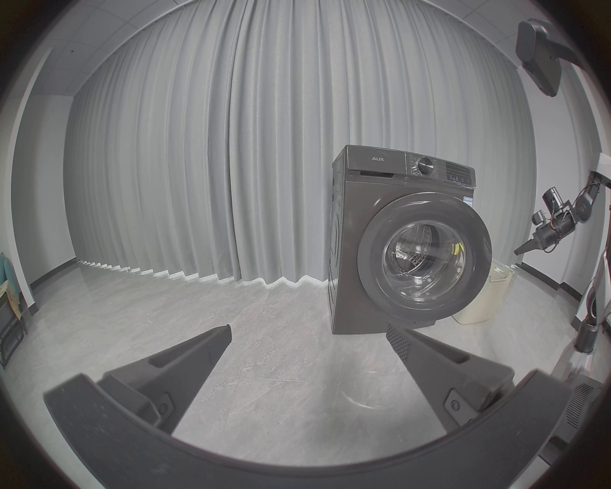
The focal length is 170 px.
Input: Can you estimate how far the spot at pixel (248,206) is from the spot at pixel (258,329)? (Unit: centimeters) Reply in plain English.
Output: A string stretched from the spot at pixel (258,329) to the spot at pixel (248,206) would measure 78.6 cm.
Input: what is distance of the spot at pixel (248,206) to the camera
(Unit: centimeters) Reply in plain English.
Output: Seen from the camera, the spot at pixel (248,206) lies at a depth of 109.3 cm.
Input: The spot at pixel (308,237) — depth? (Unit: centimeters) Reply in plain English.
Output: The range from the camera to the spot at pixel (308,237) is 115.9 cm.
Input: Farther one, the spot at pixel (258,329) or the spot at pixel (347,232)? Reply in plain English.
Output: Measured from the camera, the farther of the spot at pixel (258,329) and the spot at pixel (347,232) is the spot at pixel (258,329).
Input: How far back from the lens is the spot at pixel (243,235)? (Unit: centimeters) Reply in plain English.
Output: The z-distance from the camera to the spot at pixel (243,235) is 112.8 cm.
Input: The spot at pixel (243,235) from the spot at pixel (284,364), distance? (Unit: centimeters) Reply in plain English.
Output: A straight line from the spot at pixel (243,235) to the spot at pixel (284,364) would be 85.0 cm long.
